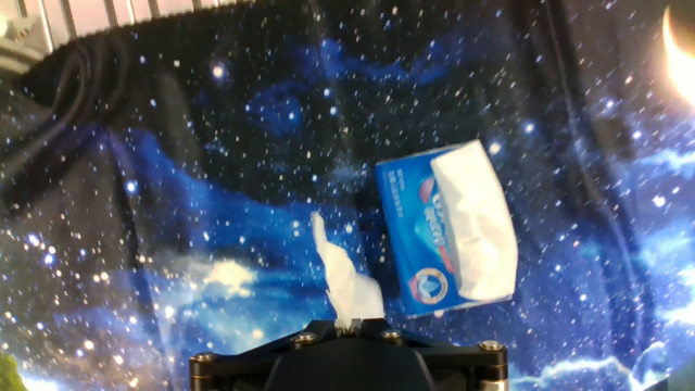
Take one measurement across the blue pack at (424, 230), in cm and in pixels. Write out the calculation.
Real size ≈ 13.3 cm
Edge pixels: (412, 155), (438, 308)
Apparent size = √((438 − 412)² + (308 − 155)²) = 155 px
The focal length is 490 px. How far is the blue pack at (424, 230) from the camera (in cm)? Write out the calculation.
Depth = focal length × real size / apparent size = 490 × 13.3 / 155 = 42.0 cm
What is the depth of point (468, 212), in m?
0.403
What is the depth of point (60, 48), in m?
0.437
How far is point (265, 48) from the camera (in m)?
0.453
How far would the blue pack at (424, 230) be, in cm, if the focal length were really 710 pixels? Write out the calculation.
Depth = focal length × real size / apparent size = 710 × 13.3 / 155 = 60.9 cm
